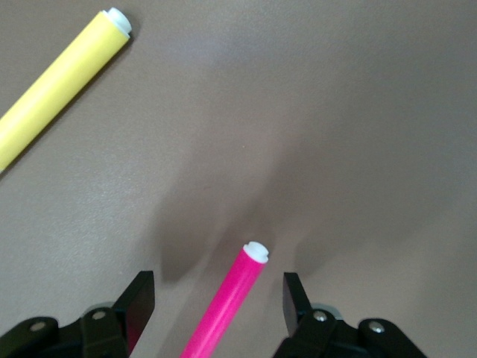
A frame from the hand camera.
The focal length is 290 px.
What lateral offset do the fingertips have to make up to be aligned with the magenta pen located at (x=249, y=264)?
right: 0.6 inches
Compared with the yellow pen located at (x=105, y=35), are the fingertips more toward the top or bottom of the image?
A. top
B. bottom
B
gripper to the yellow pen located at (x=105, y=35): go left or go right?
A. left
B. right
A
